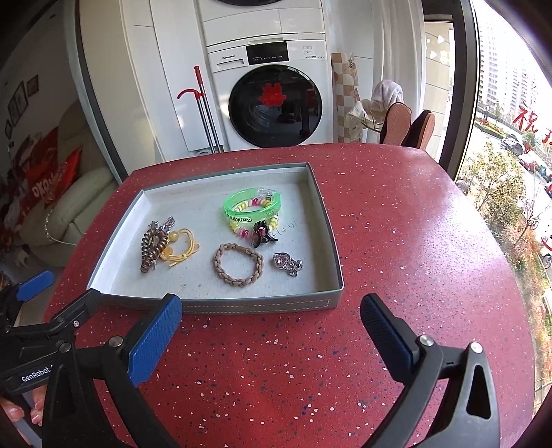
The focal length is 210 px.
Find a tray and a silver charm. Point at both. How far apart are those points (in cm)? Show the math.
Tray: pixel (194, 201), depth ~ 32.1 cm
Silver charm: pixel (284, 262), depth ~ 21.7 cm
Offset in the image plane ~ 15.9 cm
Depth offset = 32.1 - 21.7 = 10.4 cm
Distance = sqrt(offset in the image plane**2 + depth offset**2) = sqrt(15.9**2 + 10.4**2) = 19.0 cm
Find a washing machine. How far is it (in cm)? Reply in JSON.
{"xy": [273, 89], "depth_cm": 88.4}
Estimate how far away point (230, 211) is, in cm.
25.4
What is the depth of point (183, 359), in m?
0.162
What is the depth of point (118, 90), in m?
0.588
